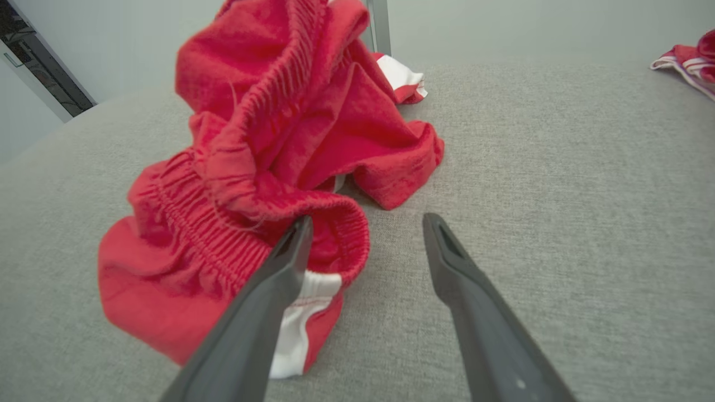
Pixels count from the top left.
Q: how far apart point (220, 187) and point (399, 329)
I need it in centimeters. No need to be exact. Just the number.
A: 9
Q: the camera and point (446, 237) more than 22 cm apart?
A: No.
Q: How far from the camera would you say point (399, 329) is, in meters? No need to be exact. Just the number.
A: 0.12
